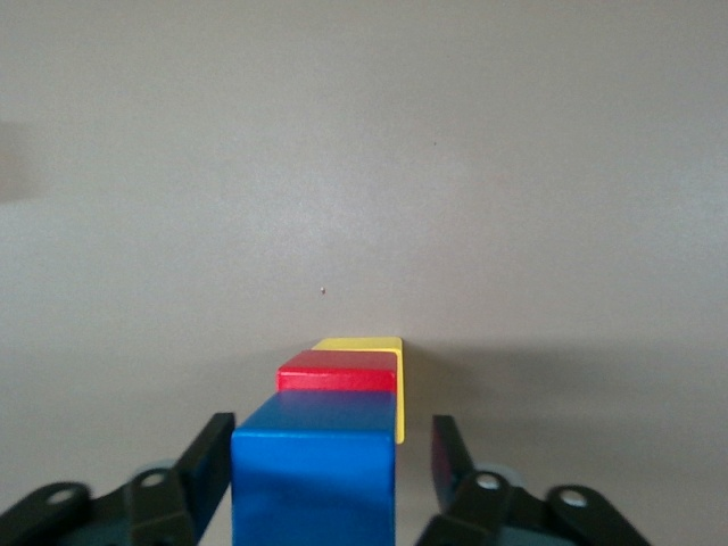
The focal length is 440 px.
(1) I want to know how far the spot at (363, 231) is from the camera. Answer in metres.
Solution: 0.278 metres
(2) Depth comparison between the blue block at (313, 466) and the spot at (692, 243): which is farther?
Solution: The spot at (692, 243)
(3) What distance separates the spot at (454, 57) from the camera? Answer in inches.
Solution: 10.8 inches
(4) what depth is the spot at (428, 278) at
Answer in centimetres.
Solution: 27.4 centimetres
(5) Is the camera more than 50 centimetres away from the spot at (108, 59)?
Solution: Nope
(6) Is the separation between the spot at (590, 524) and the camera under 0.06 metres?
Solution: Nope
